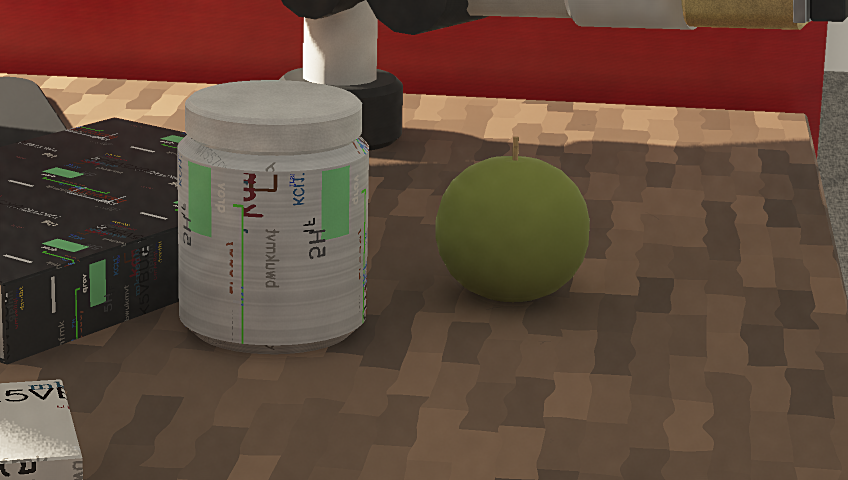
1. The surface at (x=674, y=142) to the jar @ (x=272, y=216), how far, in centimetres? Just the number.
42.6
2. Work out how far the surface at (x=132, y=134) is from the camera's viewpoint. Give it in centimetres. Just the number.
108.0
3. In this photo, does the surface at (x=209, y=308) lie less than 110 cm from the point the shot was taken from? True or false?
true
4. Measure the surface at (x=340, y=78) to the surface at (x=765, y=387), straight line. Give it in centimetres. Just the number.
40.4
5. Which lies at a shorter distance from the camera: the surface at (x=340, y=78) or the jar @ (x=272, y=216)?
jar @ (x=272, y=216)
